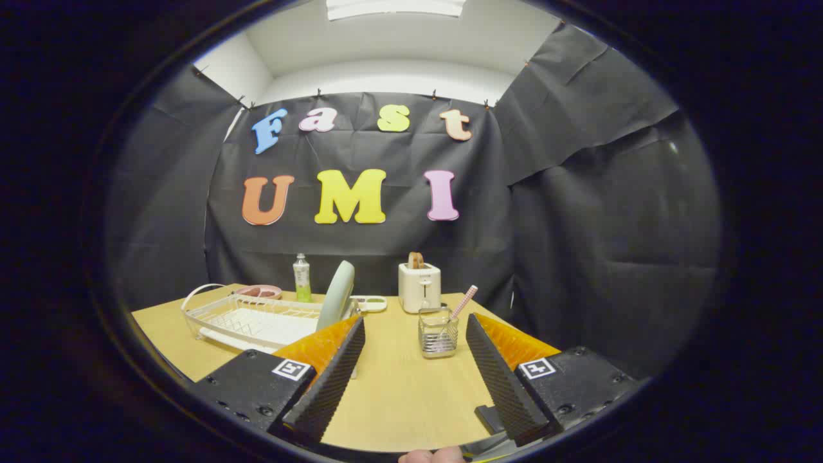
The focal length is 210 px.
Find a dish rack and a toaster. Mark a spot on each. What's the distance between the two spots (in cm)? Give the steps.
Dish rack: at (261, 323), depth ≈ 35.8 cm
Toaster: at (413, 291), depth ≈ 62.4 cm
Offset across the image ≈ 38.1 cm
Depth offset = 62.4 − 35.8 = 26.6 cm
Straight-line distance = √(offset across the image² + depth offset²) = √(38.1² + 26.6²) = 46.5 cm
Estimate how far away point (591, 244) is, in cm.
56.9
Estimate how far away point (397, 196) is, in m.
1.014
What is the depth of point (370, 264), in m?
0.950
